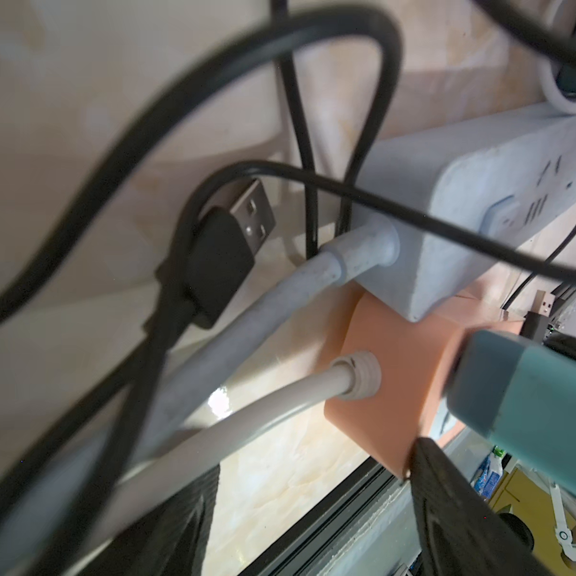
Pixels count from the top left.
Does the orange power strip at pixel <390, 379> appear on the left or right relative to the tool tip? right
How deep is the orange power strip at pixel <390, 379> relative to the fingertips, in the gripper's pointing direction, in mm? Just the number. 11
